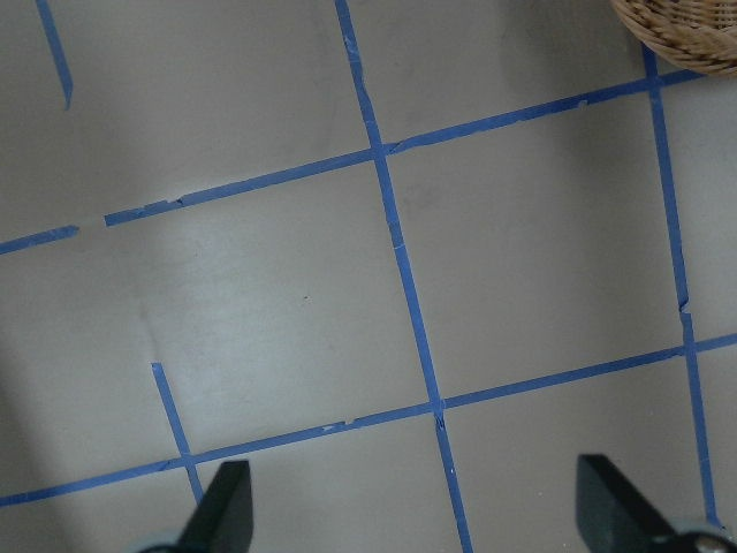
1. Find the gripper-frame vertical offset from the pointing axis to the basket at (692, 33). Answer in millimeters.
up 216 mm
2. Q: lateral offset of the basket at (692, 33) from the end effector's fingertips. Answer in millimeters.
right 236 mm
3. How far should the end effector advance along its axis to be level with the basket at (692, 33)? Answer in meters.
approx. 0.277 m
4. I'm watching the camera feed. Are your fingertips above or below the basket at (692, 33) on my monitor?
below
